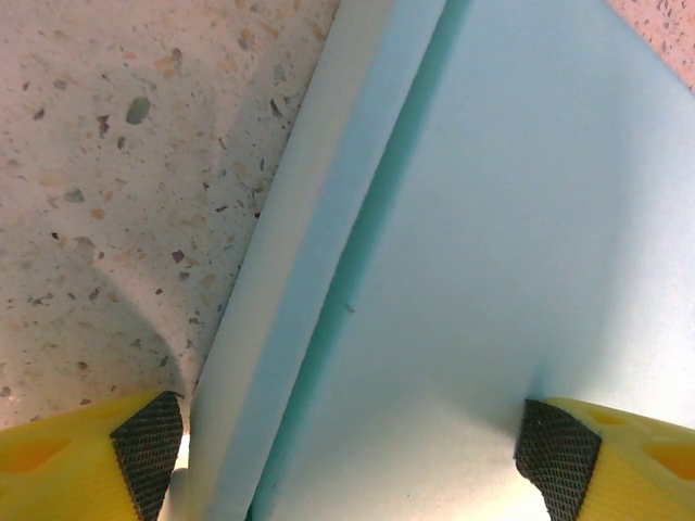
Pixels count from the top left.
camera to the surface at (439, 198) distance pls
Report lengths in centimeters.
Roughly 7.5 cm.
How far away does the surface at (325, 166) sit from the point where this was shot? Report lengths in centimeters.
Roughly 6.6 cm.
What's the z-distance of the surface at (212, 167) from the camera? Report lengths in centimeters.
Roughly 8.7 cm.
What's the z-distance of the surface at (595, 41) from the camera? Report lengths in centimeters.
Roughly 8.1 cm.
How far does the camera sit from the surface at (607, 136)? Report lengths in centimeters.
Roughly 8.7 cm.
